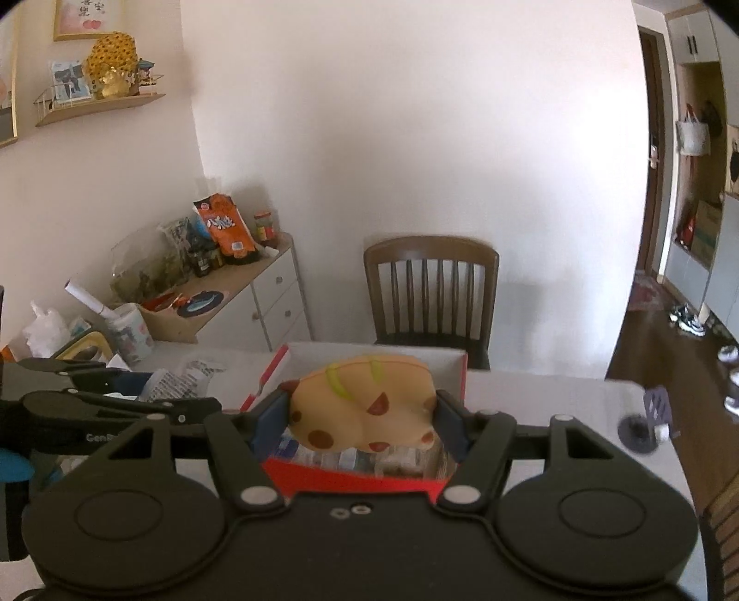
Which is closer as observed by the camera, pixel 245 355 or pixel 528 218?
pixel 245 355

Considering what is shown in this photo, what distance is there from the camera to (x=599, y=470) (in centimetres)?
5.6

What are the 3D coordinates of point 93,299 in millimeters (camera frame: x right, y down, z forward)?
(-612, -39, 606)

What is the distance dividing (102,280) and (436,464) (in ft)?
3.113

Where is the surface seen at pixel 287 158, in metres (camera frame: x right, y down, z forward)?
(-0.257, -0.538, 1.070)

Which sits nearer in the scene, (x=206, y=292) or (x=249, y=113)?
(x=206, y=292)

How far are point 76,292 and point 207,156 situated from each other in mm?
796

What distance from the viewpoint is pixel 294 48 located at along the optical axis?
33.40 inches

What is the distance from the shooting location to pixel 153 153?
2.944 feet

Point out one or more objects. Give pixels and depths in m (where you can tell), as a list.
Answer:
- packet (184, 376): 0.221 m
- small dark stand (646, 427)
- tan plush toy (365, 399): 0.125 m

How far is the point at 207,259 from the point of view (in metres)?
1.065

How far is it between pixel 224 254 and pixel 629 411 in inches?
46.52

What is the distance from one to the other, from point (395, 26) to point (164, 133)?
83.8cm

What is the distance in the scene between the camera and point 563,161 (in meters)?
0.843

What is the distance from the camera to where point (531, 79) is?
29.04 inches

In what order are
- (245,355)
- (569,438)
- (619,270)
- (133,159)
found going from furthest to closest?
1. (619,270)
2. (133,159)
3. (245,355)
4. (569,438)

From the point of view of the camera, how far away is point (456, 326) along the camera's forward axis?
1.197 m

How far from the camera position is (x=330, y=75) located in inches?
34.77
